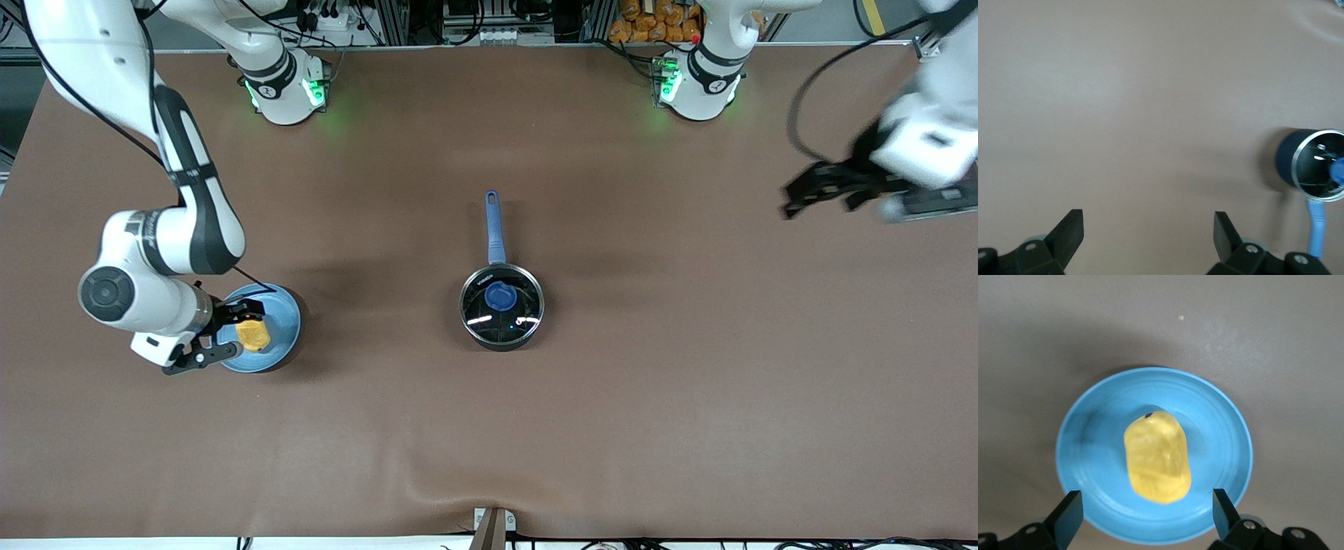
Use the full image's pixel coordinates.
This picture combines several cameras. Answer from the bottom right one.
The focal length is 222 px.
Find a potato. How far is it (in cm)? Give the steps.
Pixel: (1157, 456)
Edge pixels: (1151, 413), (1163, 503)
Size in the image = sqrt((1163 - 1151)**2 + (503 - 413)**2) = 91 px
Real size ~ 8.4 cm
Distance = focal length * real size / size in the image = 222 * 8.4 / 91 = 20.5 cm
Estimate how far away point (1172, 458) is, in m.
0.193
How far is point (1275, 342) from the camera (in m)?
0.210
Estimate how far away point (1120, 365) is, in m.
0.217
